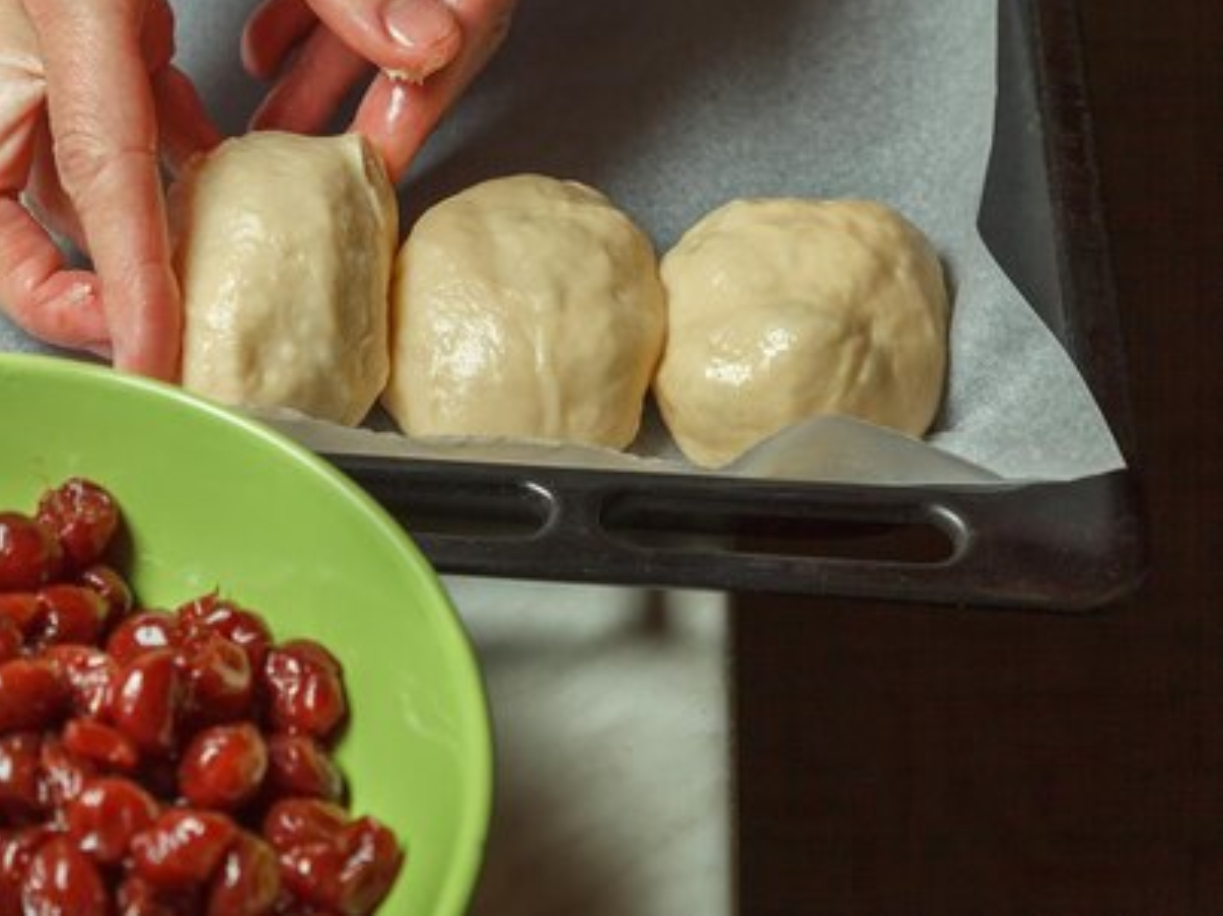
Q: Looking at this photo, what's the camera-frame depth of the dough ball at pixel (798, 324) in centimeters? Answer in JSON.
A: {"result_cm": 65.3}
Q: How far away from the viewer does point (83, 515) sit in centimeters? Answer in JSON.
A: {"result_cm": 55.6}
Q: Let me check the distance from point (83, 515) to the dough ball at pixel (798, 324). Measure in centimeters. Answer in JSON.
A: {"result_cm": 17.4}
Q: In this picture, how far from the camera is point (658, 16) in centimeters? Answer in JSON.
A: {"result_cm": 74.8}
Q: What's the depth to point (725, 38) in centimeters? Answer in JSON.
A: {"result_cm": 73.8}
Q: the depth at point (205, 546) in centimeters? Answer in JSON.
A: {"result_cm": 56.0}
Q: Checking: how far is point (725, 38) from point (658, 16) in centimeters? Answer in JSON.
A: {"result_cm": 1.8}
